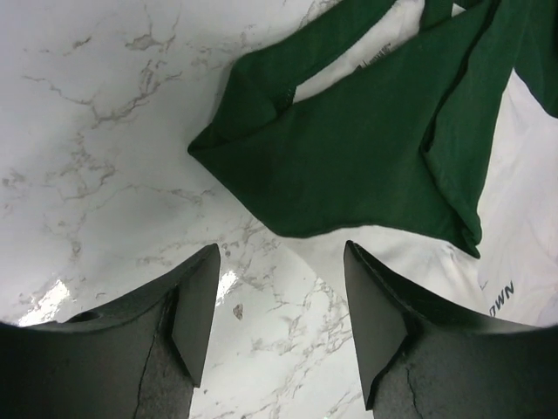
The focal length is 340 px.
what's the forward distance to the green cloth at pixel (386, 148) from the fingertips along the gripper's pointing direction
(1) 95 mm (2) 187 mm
1
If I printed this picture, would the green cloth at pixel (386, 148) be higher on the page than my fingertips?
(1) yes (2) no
1
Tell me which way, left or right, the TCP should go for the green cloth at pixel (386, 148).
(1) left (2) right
2
